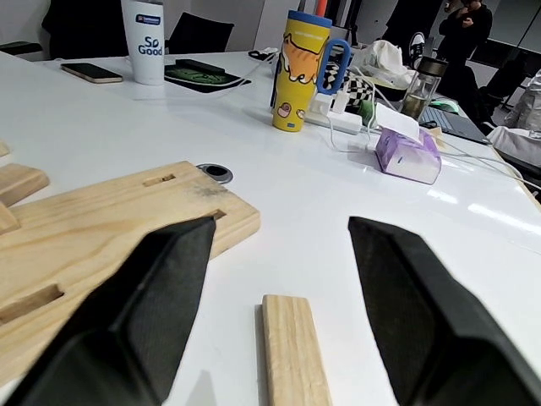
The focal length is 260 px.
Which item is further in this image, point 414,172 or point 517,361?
point 414,172

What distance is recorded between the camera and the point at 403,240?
0.073 meters

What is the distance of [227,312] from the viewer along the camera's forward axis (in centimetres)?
20.3

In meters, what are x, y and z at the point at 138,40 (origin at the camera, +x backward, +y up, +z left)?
(-0.575, 0.390, 0.309)

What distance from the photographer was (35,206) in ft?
0.724

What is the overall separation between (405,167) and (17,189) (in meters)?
0.539

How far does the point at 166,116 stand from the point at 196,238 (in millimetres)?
495

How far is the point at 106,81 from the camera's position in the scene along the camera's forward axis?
0.586 metres

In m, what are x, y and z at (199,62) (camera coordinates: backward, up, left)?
(-0.910, 0.537, 0.269)

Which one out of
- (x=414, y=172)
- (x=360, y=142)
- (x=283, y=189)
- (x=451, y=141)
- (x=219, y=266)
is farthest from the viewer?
(x=451, y=141)

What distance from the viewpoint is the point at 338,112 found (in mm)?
653

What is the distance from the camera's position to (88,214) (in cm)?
22.6

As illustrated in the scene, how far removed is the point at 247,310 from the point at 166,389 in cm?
14.2

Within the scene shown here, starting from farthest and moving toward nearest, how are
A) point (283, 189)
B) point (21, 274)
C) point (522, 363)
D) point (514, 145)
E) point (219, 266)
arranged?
point (514, 145), point (283, 189), point (219, 266), point (21, 274), point (522, 363)

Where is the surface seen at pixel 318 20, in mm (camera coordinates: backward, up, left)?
(-449, 338, -74)

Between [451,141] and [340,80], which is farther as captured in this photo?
[451,141]

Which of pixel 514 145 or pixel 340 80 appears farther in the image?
pixel 514 145

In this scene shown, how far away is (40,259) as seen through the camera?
7.20 inches

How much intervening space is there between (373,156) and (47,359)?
58.5 centimetres

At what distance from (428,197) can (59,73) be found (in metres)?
0.815

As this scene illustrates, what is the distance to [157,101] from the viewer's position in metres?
0.549

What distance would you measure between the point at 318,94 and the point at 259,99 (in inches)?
7.25

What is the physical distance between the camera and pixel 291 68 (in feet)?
1.623
